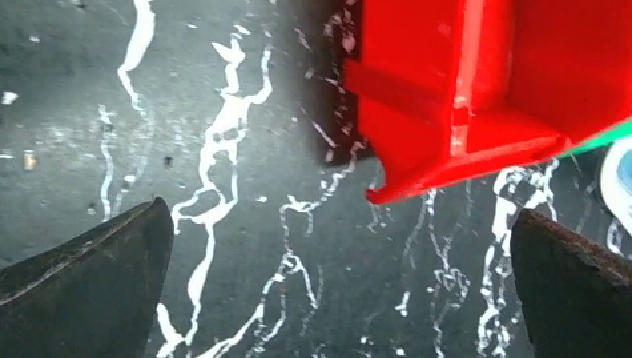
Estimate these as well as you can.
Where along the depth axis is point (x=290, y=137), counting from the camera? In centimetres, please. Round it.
26 centimetres
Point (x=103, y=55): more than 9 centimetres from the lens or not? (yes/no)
Yes
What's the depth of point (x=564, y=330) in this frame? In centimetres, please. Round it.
11 centimetres
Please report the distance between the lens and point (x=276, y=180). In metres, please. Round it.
0.27 metres
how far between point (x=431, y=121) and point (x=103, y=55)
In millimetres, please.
124 millimetres
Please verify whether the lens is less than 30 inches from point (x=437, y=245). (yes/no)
Yes
